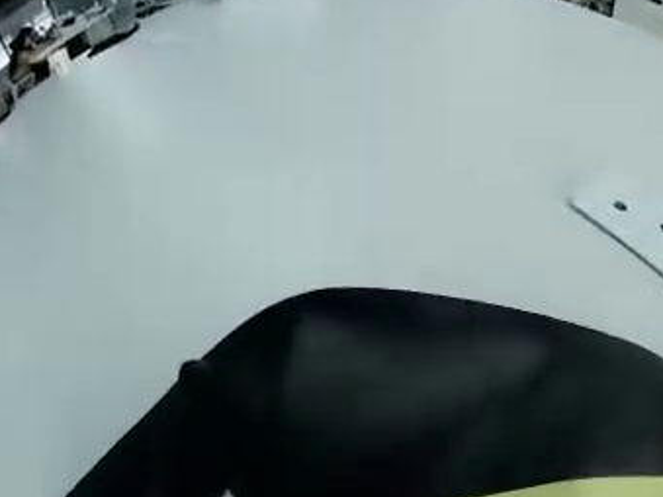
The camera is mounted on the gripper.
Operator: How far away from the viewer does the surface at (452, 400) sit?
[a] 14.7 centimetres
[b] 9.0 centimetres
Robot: [a]
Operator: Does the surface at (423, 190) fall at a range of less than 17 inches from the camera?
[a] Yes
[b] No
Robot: [a]
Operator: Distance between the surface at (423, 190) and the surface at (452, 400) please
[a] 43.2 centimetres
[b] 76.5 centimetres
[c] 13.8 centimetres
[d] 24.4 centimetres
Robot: [c]
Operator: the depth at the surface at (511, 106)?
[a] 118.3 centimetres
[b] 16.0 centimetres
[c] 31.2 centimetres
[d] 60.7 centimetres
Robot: [c]
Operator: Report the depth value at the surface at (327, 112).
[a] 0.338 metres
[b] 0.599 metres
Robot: [a]
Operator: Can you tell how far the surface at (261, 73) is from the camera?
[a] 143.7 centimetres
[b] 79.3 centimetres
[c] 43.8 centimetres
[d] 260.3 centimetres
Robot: [c]
